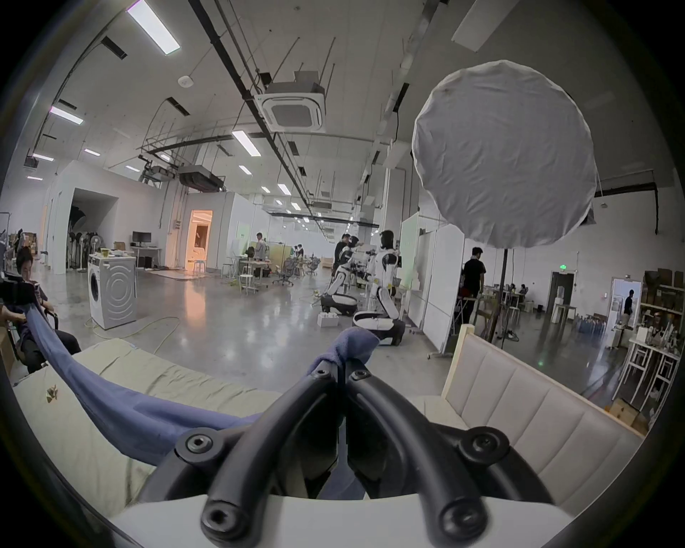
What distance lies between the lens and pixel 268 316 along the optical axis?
10.841 feet

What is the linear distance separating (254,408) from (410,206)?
20.307ft

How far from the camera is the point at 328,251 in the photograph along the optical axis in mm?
6731

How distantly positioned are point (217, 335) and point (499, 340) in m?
4.84

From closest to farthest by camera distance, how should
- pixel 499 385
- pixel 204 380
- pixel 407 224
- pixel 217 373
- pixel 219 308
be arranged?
pixel 499 385
pixel 204 380
pixel 217 373
pixel 219 308
pixel 407 224

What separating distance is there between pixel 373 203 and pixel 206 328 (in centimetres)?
618.3

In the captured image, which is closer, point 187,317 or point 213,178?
point 187,317

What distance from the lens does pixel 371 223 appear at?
6.69 metres

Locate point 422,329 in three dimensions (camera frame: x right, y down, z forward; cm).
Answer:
(135.6, 94.2, 319.5)

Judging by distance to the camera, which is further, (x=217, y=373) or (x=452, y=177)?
(x=217, y=373)

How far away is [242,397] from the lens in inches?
26.88

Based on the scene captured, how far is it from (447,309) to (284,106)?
3671mm

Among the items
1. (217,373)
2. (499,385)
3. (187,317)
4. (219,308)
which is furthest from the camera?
(219,308)

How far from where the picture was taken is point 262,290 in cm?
505.4

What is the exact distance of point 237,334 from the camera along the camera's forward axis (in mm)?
2366

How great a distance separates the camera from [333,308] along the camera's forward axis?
379.9 centimetres

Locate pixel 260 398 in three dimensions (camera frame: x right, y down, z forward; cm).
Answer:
(-34.6, 52.5, 70.9)

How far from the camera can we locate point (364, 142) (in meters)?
5.36

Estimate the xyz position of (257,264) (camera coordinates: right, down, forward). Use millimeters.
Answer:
(-2365, -274, 5328)

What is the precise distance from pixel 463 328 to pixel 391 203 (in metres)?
5.52

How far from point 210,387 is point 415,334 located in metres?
3.07

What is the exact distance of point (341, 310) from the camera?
3.77m
